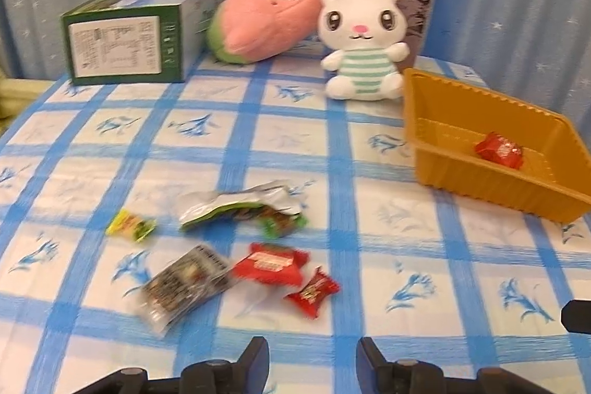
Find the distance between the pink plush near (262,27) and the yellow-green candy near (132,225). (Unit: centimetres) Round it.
approx 37 centimetres
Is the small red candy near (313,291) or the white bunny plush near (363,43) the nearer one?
Looks like the small red candy.
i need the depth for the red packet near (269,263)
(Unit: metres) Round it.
Depth: 0.29 metres.
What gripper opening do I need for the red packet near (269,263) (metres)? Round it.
Somewhere near 0.03 metres.
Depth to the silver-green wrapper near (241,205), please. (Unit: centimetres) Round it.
Estimated at 35 centimetres.
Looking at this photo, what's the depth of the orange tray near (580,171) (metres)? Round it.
Depth: 0.43 metres.
